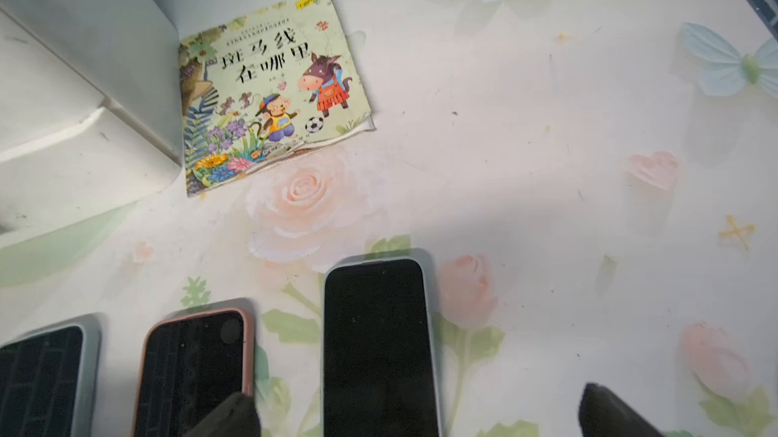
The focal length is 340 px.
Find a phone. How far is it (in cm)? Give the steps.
Location: (380, 398)
Opposite edges: (322, 379), (436, 379)
Apparent size = 436 − 322 = 114 px
Real size ≈ 7.5 cm
Distance from the camera = focal length × real size / apparent size = 340 × 7.5 / 114 = 22.4 cm
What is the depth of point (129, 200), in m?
0.29
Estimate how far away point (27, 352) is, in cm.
24.4
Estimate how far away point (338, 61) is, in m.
0.34
